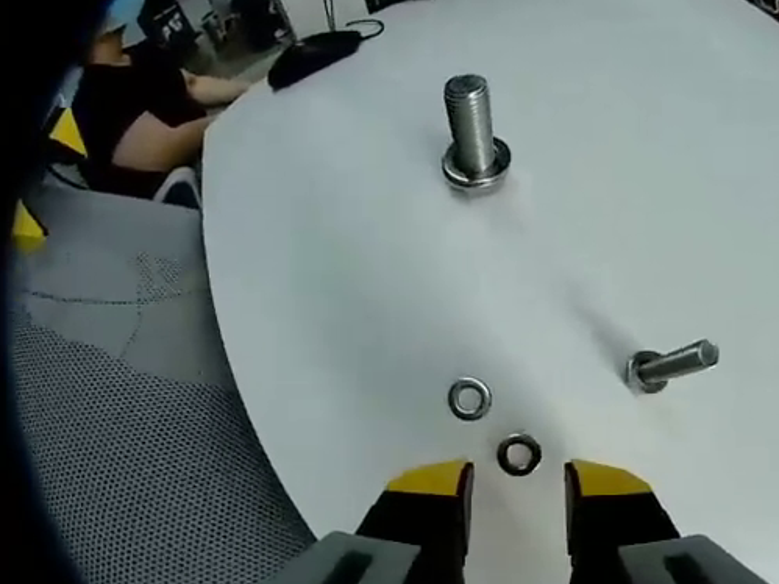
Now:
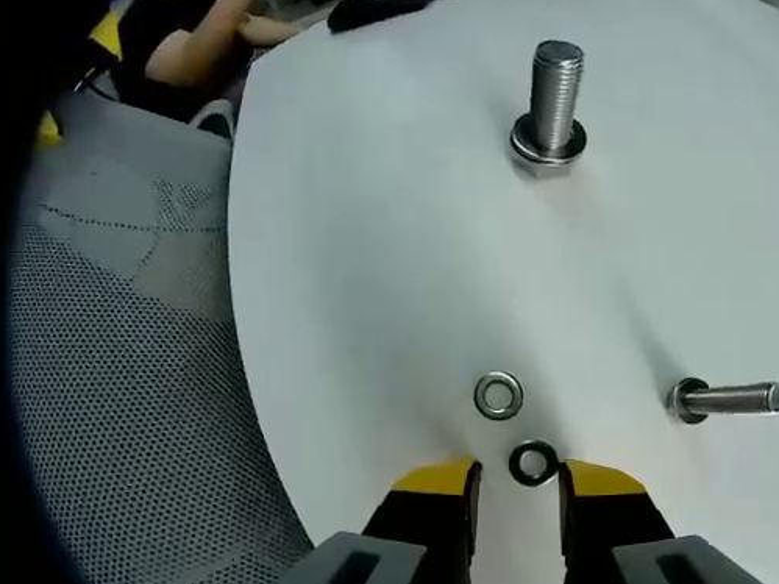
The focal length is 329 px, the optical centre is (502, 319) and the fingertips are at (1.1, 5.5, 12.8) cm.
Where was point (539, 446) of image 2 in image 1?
[522, 439]
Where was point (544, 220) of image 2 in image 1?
[483, 235]
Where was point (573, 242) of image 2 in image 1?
[513, 249]
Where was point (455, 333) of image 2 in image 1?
[422, 350]
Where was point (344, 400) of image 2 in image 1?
[337, 423]
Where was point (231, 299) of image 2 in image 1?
[224, 352]
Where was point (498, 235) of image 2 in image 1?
[445, 256]
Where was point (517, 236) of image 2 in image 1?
[462, 254]
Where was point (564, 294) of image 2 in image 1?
[512, 297]
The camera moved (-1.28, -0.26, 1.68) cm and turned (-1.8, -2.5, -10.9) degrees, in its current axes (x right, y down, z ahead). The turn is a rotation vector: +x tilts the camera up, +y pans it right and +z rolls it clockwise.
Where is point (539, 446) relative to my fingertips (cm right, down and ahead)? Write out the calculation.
Same point in image 1: (522, 439)
Lens distortion: too large to triangulate
Estimated depth ≈ 12.6 cm
Right of the camera ≈ 1.5 cm
Down from the camera ≈ 5.1 cm
Offset = (right, down, depth) − fingertips = (1.5, 5.1, 12.6) − (1.1, 5.5, 12.8) = (0.4, -0.4, -0.2) cm
If I closed now, would that point be between the fingertips? yes
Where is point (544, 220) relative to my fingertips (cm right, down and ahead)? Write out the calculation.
Same point in image 1: (483, 235)
Lens distortion: small
Corrected for the turn = (483, 235) rotated by (1.8, 2.5, 10.9) degrees = (515, 223)
Disparity in x = 515 − 544 = -29 px
Pixels from centre = 515 − 502 = 13 px
Depth = (focal length × move right − pixels from centre × move ahead) ÷ disparity = (329 × (-1.28) − 13 × 1.68) ÷ (-29) = (-421.12 − 21.84) ÷ (-29) = -442.96 ÷ (-29) = 15.3 cm
Right of the camera ≈ 2.0 cm
Down from the camera ≈ -4.8 cm
Offset = (right, down, depth) − fingertips = (2.0, -4.8, 15.3) − (1.1, 5.5, 12.8) = (0.9, -10.3, 2.5) cm
If I closed now, would that point be between the fingertips? no
